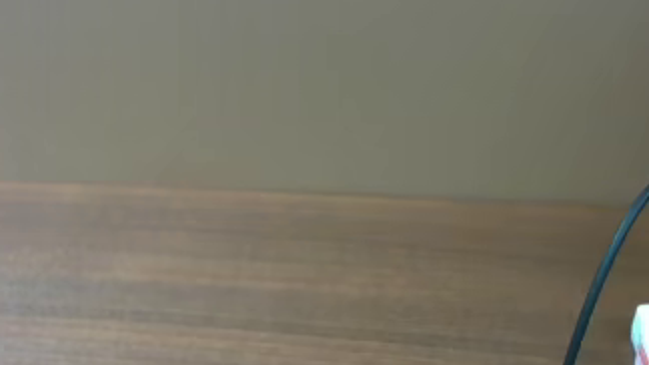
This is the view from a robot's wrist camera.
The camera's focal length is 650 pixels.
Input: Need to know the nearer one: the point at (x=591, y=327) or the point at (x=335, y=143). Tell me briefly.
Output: The point at (x=591, y=327) is closest.
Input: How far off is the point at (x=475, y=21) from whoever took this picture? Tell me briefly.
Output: Depth: 569 mm.
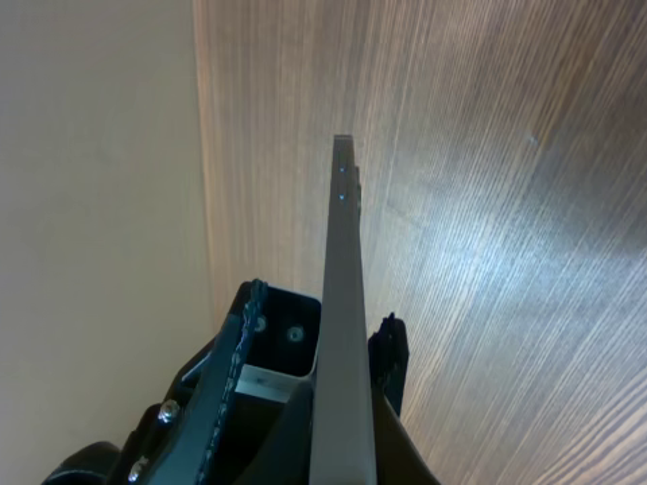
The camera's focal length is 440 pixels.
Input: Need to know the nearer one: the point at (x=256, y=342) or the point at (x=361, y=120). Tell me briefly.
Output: The point at (x=256, y=342) is closest.
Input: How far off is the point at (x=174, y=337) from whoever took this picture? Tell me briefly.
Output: Depth: 722 mm.
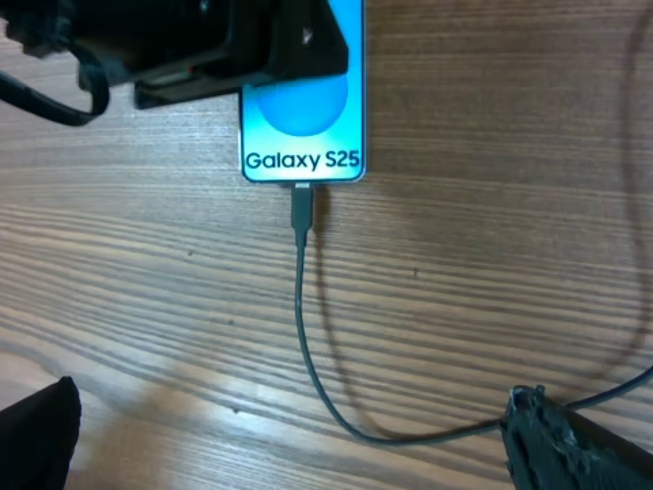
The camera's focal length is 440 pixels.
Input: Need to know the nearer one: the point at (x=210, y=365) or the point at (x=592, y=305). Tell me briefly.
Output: The point at (x=592, y=305) is closest.
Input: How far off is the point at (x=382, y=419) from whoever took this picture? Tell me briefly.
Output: Depth: 269 mm.
